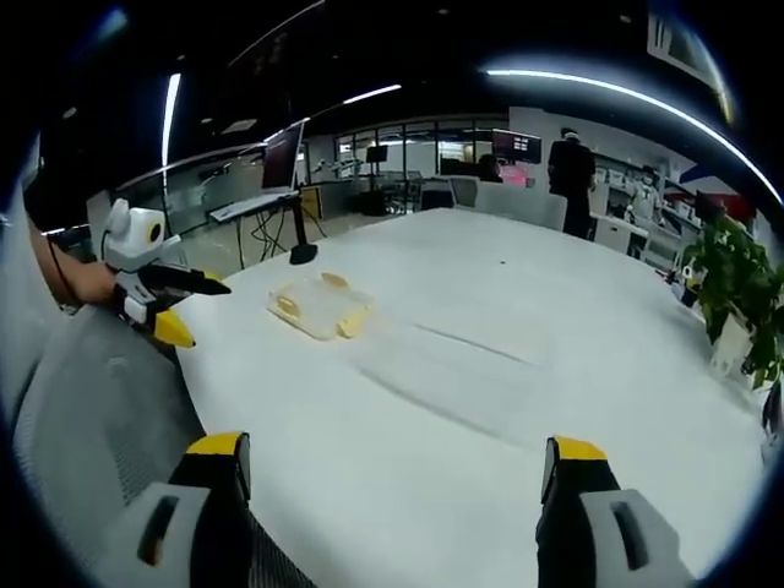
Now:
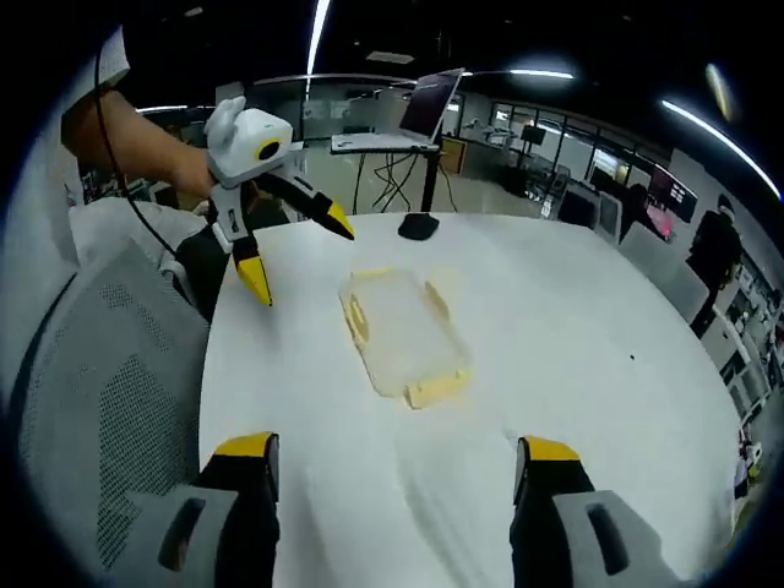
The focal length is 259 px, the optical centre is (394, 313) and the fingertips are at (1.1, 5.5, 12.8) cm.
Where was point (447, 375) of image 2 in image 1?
[360, 309]
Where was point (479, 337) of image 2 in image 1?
[374, 288]
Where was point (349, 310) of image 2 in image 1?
[278, 307]
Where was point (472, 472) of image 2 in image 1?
[406, 351]
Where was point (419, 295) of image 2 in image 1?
[319, 286]
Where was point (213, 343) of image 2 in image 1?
[186, 367]
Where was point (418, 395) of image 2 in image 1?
[347, 326]
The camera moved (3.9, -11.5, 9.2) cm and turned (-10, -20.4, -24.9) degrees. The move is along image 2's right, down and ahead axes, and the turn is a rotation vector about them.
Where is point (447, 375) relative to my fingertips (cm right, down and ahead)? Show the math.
In image 1: (360, 309)
Lens distortion: small
Corrected for the turn = (360, 309) rotated by (10, 20.4, 24.9) degrees = (466, 270)
Shift in y = 270 - 375 = -105 px
Pixels from centre = 270 - 313 = -43 px
Depth = (focal length * move down - pixels from centre * move ahead) / shift = (259 * (-11.5) - (-43) * 9.2) / (-105) = (-2978.5 - (-395.6)) / (-105) = -2582.9 / (-105) = 24.6 cm
Right of the camera ~ 5.3 cm
Down from the camera ~ 6.2 cm
Offset = (right, down, depth) - fingertips = (5.3, 6.2, 24.6) - (1.1, 5.5, 12.8) = (4.2, 0.7, 11.8) cm
Would the fingertips close on that exact spot? no
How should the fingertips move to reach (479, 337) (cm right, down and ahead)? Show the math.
In image 1: (374, 288)
Lens distortion: small
Corrected for the turn = (374, 288) rotated by (10, 20.4, 24.9) degrees = (490, 254)
Shift in y = 254 - 337 = -83 px
Pixels from centre = 254 - 313 = -59 px
Depth = (focal length * move down - pixels from centre * move ahead) / shift = (259 * (-11.5) - (-59) * 9.2) / (-83) = (-2978.5 - (-542.8)) / (-83) = -2435.7 / (-83) = 29.3 cm
Right of the camera ~ 10.1 cm
Down from the camera ~ 2.9 cm
Offset = (right, down, depth) - fingertips = (10.1, 2.9, 29.3) - (1.1, 5.5, 12.8) = (9.0, -2.6, 16.5) cm
Would the fingertips close on that exact spot? no
